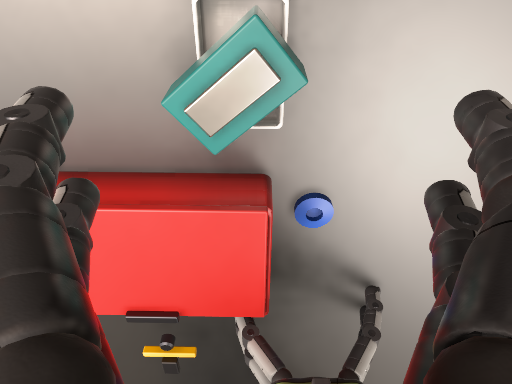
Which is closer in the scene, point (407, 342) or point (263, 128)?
point (263, 128)

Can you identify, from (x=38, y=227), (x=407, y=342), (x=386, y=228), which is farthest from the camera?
(x=407, y=342)

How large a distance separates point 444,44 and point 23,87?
0.31 metres

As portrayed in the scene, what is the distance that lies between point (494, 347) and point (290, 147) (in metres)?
0.26

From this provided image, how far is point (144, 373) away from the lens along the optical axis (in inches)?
20.62

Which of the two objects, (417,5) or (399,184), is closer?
(417,5)

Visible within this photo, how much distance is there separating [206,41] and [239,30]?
0.06m

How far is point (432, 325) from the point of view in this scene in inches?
3.61

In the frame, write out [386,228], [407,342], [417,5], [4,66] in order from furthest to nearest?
[407,342] > [386,228] > [4,66] > [417,5]

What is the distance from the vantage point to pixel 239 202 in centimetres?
27.7

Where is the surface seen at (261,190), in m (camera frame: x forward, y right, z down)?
(0.290, 0.004, -0.001)

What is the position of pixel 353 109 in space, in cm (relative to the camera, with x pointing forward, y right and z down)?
(27.8, 7.6, -6.4)

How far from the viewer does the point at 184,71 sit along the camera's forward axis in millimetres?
262

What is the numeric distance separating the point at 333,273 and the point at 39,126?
0.34 m

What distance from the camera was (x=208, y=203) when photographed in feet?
0.91

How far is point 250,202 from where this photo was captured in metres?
0.28

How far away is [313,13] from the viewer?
23.8cm

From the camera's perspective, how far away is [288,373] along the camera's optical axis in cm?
31.9

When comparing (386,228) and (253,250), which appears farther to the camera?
(386,228)

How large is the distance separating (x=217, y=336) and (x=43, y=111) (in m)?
0.42

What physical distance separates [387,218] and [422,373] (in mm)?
277

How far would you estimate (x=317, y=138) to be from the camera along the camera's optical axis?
0.29 metres

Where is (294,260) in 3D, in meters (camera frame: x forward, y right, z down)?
(0.378, 0.041, 0.073)
